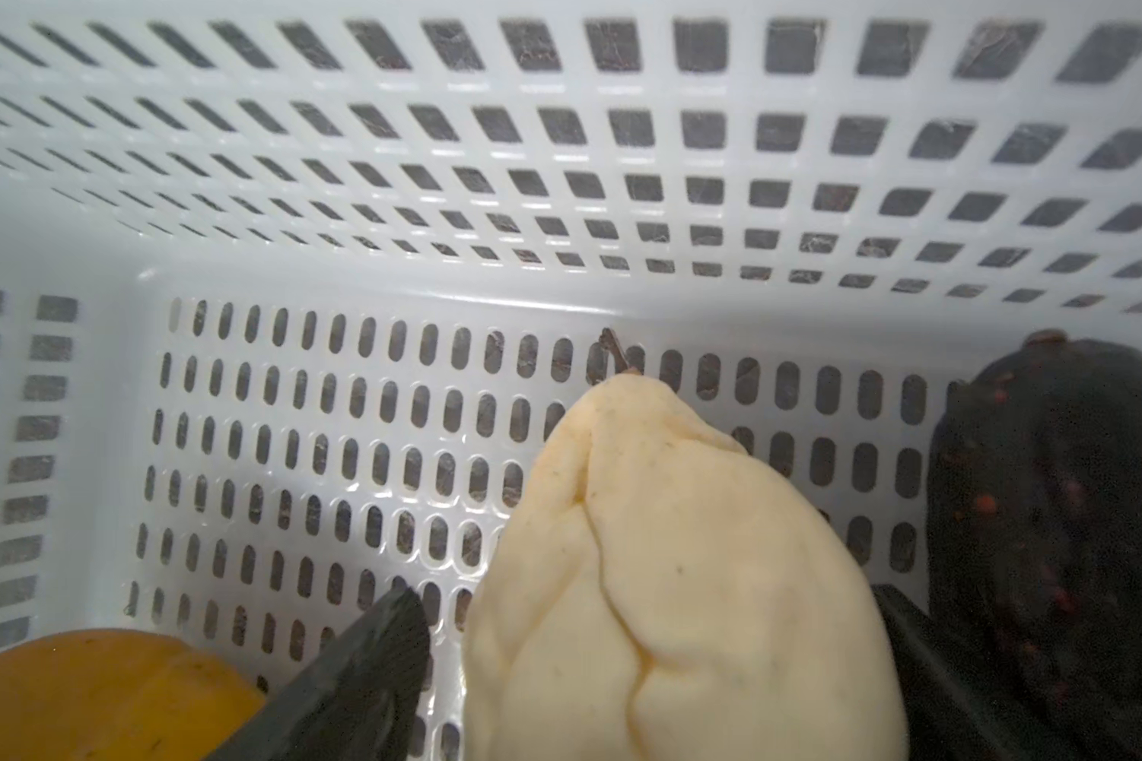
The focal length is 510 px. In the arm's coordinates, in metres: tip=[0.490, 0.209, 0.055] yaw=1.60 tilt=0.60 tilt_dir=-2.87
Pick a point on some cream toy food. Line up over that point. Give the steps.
Cream toy food: at (683, 498)
Where the gripper would land: (636, 625)
Offset right in the picture ~ 0.010 m
Offset up in the picture ~ 0.025 m
Picture right, in the arm's axes = (cos(yaw), sin(yaw)) = (cos(1.60), sin(1.60)) = (-0.029, 1.000)
Picture up, in the arm's axes = (-sin(yaw), cos(yaw)) = (-1.000, -0.029)
Move = offset right * picture right + offset up * picture up = 0.010 * (-0.029, 1.000) + 0.025 * (-1.000, -0.029) = (-0.025, 0.009) m
New position = tip + move = (0.490, 0.209) + (-0.025, 0.009) = (0.465, 0.218) m
Length of the move = sqrt((-0.025)**2 + 0.009**2) = 0.027 m
Lined up before the move (within 0.02 m)? 0.027 >= 0.02, so no
